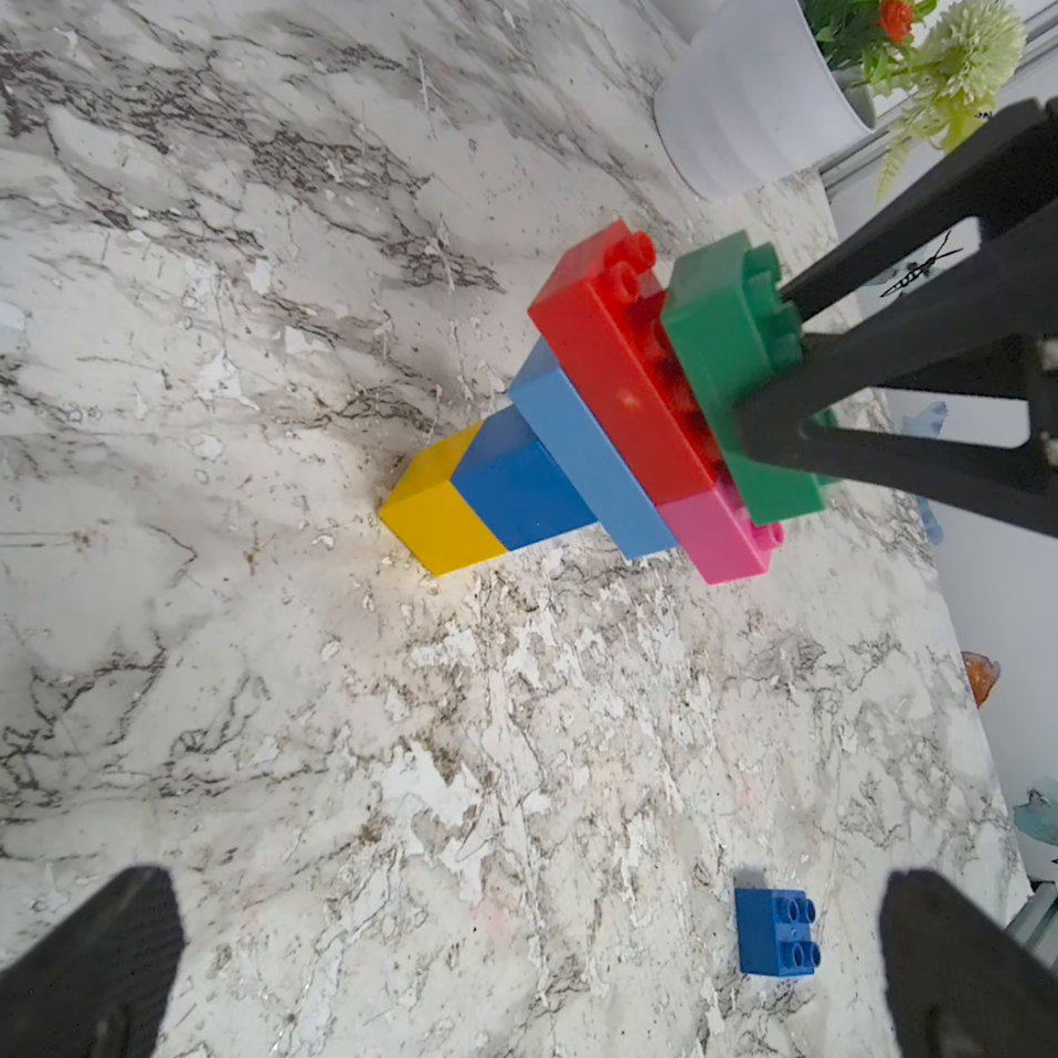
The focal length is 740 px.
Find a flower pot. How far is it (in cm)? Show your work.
Pixel: (752, 112)
Edges: (655, 111), (817, 47)
Size in pixels = √((817 − 655)² + (111 − 47)²) = 174 px
True size ≈ 10.8 cm
Depth = focal length × true size ÷ size in pixels = 740 × 10.8 ÷ 174 = 45.9 cm
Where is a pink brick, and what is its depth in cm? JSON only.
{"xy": [730, 549], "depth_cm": 19.7}
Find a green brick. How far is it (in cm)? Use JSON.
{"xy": [730, 323], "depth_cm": 15.8}
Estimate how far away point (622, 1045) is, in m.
0.27
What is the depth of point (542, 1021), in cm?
24.8
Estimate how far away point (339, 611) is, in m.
0.24
